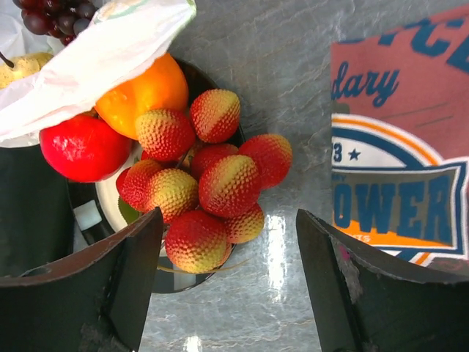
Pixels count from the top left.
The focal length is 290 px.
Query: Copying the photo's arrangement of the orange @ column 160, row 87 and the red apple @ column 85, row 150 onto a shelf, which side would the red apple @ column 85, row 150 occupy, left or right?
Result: Left
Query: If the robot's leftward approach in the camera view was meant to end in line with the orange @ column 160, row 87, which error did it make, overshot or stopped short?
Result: Stopped short
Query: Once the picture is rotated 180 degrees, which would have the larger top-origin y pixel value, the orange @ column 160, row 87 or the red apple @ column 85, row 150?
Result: The orange
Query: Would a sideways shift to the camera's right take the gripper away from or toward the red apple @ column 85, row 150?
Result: Away from
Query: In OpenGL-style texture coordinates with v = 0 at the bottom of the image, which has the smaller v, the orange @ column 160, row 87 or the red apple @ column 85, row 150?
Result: The red apple
